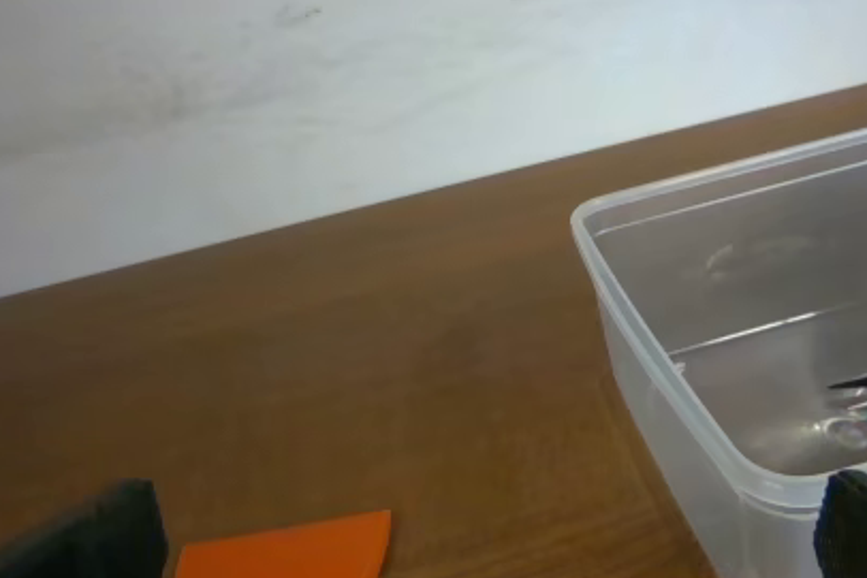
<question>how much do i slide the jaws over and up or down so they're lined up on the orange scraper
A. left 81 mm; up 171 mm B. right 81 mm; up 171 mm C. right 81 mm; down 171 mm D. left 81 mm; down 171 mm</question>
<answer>D. left 81 mm; down 171 mm</answer>
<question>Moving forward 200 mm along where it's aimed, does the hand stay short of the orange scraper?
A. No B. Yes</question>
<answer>A. No</answer>
